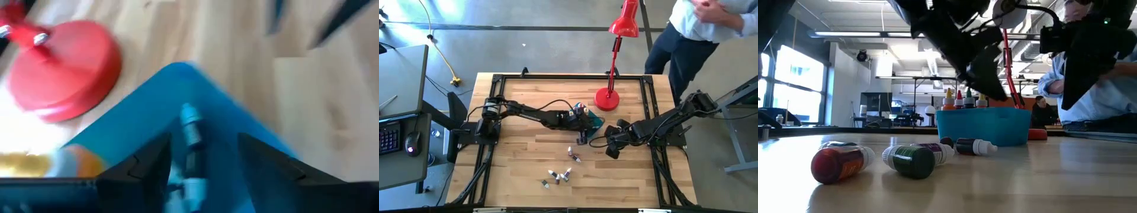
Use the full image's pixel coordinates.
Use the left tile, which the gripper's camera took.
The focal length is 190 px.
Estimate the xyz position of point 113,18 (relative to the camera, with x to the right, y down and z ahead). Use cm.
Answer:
(-12.3, -14.3, 30.4)

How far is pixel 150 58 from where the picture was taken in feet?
0.839

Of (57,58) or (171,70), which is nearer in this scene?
(171,70)

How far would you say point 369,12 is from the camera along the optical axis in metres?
0.228

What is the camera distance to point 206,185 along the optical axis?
0.176 metres

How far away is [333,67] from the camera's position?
0.207 metres

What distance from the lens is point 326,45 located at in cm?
21.9

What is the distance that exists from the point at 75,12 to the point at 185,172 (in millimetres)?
332

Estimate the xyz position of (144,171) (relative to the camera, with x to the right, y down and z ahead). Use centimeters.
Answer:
(-1.5, 2.1, 6.2)

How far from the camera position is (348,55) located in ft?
0.687

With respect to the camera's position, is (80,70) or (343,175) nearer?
(343,175)

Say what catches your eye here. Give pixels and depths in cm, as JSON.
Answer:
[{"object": "small pale bottle", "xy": [191, 133], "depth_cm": 18.5}, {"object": "tub", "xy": [136, 128], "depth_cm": 18.2}]

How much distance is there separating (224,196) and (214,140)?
0.169ft

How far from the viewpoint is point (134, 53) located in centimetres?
26.4

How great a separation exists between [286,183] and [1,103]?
1.183ft

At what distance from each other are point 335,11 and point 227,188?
0.512ft

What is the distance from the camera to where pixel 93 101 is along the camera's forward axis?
22.9 cm

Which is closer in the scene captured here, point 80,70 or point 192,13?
point 80,70
